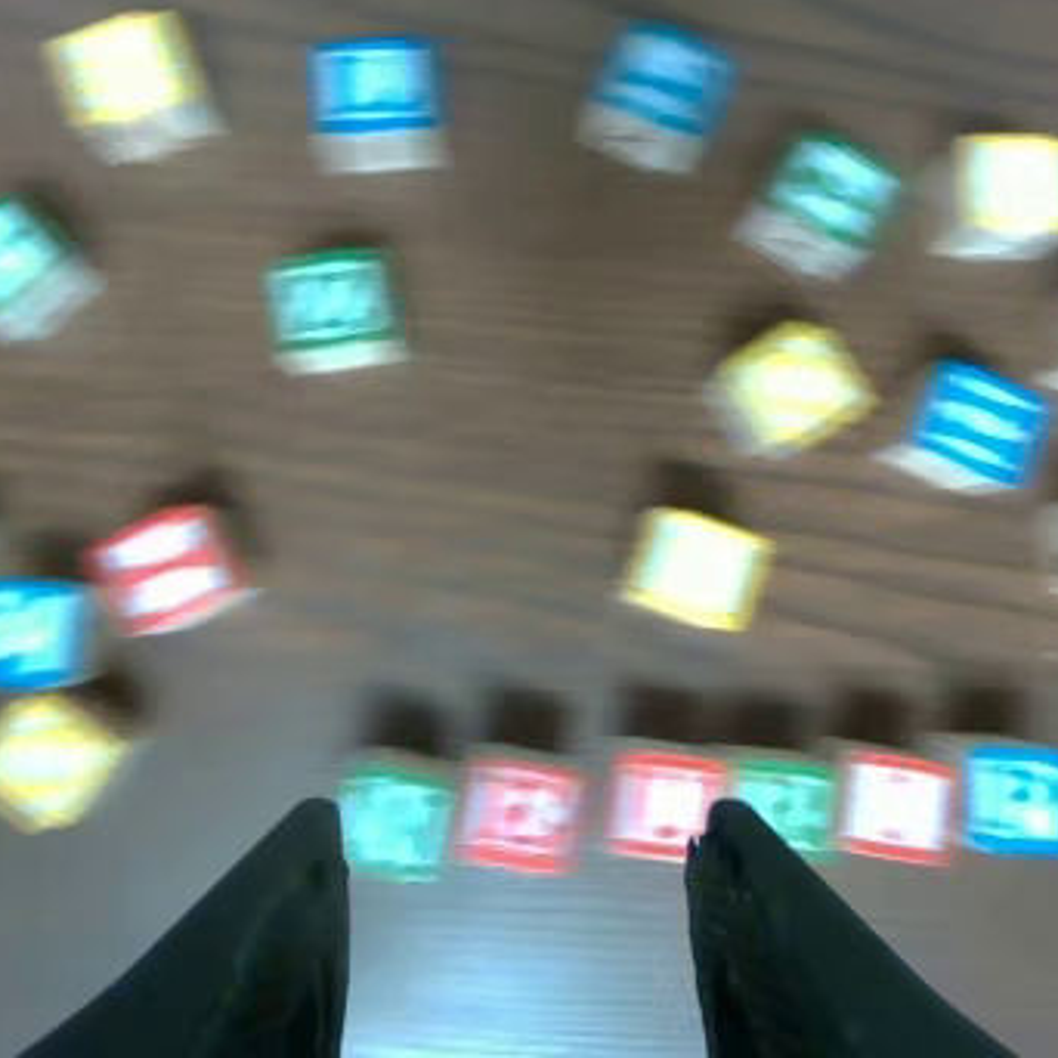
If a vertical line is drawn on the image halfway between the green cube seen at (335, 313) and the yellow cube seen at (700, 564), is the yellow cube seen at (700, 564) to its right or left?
right
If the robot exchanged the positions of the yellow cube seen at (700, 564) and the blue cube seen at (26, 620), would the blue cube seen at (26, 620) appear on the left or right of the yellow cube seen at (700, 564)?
right
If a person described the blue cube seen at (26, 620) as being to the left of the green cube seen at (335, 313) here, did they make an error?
no
